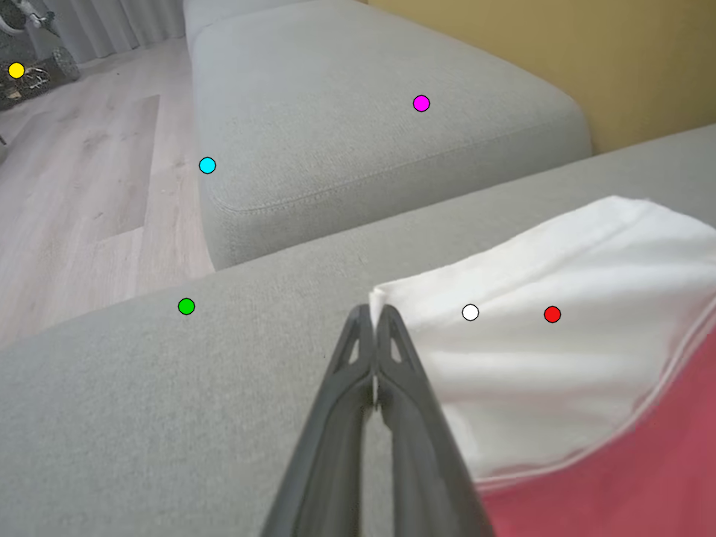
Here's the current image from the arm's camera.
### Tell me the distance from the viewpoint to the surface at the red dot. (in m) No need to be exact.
0.14 metres.

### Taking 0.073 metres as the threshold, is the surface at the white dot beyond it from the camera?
Yes.

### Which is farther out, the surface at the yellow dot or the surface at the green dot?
The surface at the yellow dot.

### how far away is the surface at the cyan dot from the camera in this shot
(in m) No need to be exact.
0.51 metres.

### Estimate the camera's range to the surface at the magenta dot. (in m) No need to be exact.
0.50 metres.

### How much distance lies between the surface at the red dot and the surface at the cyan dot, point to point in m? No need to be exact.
0.49 metres.

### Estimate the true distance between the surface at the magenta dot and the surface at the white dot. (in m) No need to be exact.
0.44 metres.

